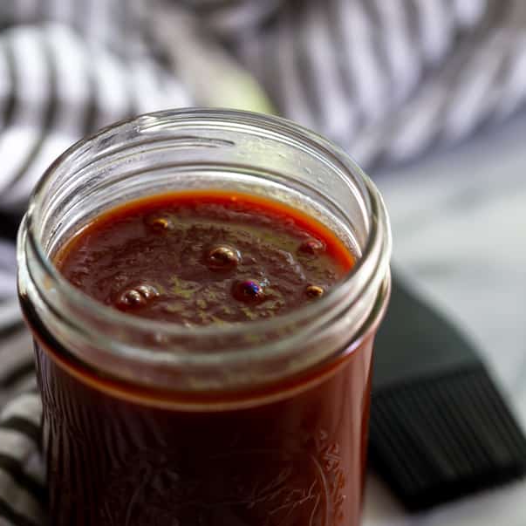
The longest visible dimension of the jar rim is 2.9 inches.
